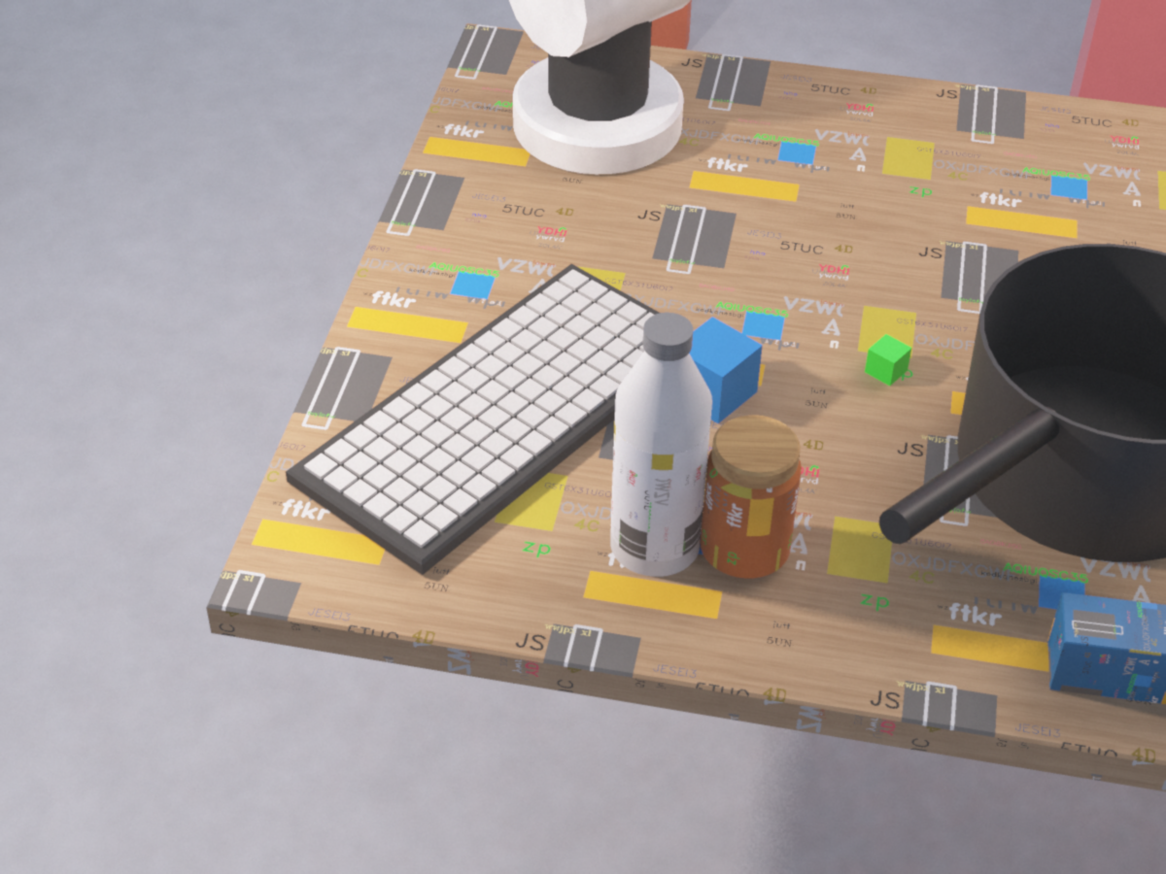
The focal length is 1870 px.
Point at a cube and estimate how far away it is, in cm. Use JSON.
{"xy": [887, 359], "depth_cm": 136.1}
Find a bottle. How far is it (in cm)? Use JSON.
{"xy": [660, 453], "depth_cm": 115.8}
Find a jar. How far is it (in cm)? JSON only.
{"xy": [750, 496], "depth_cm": 117.9}
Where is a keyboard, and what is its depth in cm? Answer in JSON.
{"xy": [481, 420], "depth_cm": 132.0}
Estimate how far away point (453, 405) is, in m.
1.33
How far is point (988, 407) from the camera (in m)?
1.24
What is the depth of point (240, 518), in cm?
213.6
